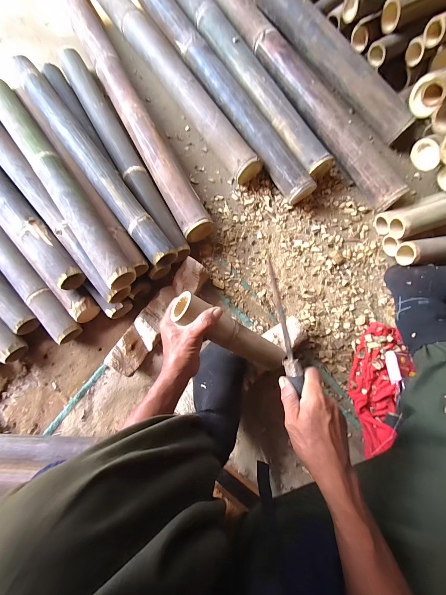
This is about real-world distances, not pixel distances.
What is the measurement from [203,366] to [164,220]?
34.7 cm

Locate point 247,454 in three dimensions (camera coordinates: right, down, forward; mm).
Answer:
(53, 348, 546)

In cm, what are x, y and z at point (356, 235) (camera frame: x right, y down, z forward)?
(34.4, -16.0, 63.8)

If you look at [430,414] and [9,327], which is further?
[9,327]

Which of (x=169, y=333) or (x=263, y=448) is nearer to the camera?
(x=169, y=333)

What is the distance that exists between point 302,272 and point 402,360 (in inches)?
11.70

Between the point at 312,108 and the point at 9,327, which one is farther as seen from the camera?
the point at 312,108

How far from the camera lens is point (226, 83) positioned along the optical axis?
634 mm

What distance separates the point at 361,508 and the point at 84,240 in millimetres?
603

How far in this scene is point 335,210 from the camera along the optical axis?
0.648 meters

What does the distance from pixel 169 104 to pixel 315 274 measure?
24.87 inches

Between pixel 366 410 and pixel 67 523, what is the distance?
1.980 ft

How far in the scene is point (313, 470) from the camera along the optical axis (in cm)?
31.6

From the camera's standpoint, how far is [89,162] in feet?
1.801

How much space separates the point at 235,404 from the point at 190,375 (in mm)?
141

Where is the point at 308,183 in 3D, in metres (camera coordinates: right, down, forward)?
(0.202, -0.269, 0.584)

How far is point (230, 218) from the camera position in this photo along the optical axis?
64.8 cm

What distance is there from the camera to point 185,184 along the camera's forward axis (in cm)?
59.2

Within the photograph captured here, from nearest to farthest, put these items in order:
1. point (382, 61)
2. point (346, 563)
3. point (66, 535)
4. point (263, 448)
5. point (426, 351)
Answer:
point (66, 535) < point (346, 563) < point (426, 351) < point (263, 448) < point (382, 61)

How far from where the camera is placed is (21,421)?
0.572 m

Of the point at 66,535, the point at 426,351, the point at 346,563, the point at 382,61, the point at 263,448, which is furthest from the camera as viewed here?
the point at 382,61

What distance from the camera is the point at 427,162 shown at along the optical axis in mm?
576

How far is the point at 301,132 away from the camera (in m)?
0.608
